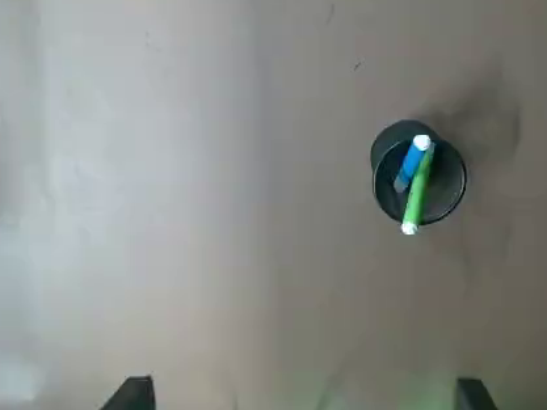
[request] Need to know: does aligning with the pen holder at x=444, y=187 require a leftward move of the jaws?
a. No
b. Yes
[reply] a. No
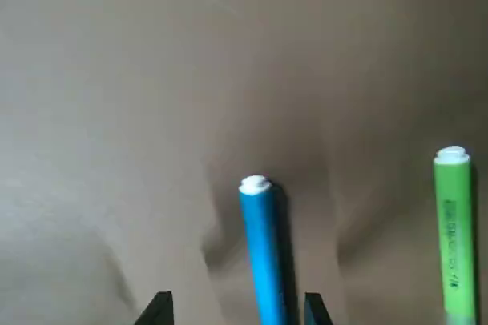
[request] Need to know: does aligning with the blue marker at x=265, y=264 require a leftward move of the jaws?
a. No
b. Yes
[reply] a. No
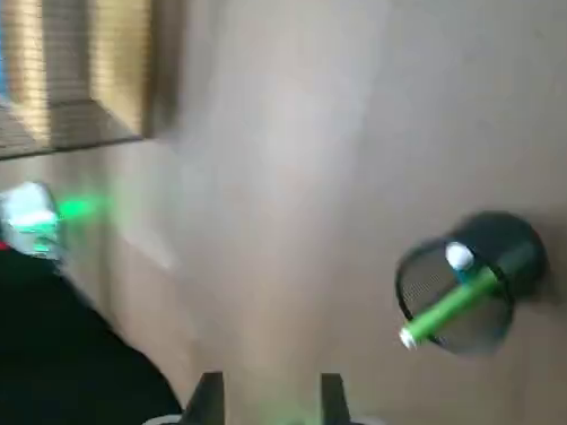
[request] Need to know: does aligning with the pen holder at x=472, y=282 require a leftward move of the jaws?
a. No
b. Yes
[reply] a. No
